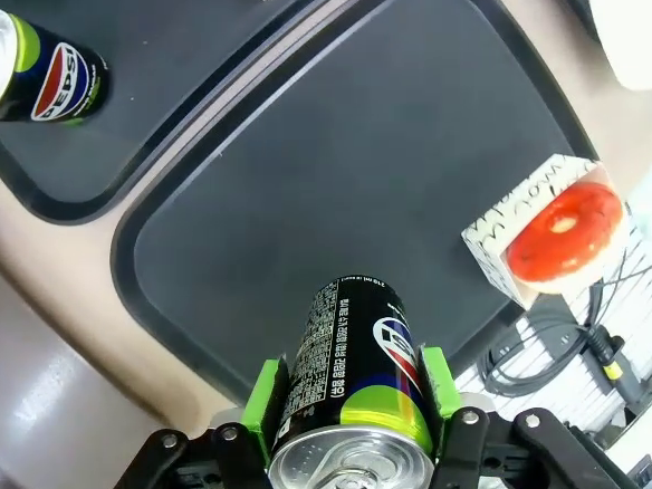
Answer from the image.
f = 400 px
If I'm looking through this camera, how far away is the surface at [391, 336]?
about 0.134 m
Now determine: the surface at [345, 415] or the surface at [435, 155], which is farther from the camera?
the surface at [435, 155]
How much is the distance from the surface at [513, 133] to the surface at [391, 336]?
about 0.216 m
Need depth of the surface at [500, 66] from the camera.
about 0.259 m
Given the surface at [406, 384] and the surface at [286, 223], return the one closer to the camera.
the surface at [406, 384]
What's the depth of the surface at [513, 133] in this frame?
about 0.273 m
